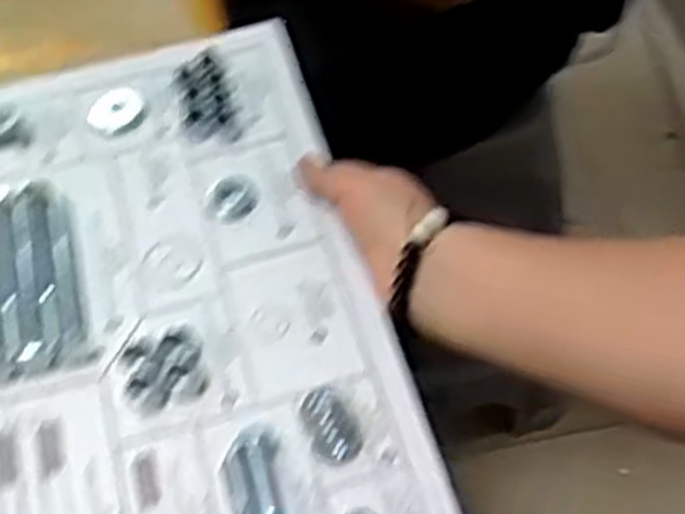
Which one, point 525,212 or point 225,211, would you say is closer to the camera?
point 225,211

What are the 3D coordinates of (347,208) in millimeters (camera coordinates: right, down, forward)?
(2, -25, 520)

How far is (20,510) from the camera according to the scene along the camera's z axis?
44.1cm

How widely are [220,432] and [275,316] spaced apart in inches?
2.79

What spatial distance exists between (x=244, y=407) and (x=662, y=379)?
19.1 centimetres

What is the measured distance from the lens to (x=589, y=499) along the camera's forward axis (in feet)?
3.785

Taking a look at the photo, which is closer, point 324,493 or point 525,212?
point 324,493

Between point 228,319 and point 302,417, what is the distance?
0.240ft

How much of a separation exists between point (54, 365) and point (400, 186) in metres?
0.196

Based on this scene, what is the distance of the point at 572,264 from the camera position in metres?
0.449

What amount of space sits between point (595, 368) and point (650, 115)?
48.57 inches

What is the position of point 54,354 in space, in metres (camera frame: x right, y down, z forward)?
(-0.144, 0.049, 0.490)

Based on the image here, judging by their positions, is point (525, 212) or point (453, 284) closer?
point (453, 284)

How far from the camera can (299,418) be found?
18.12 inches

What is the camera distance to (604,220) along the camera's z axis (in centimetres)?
159.7

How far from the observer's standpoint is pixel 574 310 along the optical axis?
0.440m

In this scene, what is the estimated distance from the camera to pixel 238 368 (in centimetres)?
48.2

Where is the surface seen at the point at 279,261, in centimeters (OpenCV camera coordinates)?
(-3.3, 0.3, 52.2)

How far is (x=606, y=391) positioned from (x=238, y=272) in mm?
197

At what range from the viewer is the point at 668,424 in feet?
1.395

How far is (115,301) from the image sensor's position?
0.513m

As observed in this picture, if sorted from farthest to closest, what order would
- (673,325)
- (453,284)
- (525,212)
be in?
(525,212), (453,284), (673,325)

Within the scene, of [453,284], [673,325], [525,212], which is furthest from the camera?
[525,212]
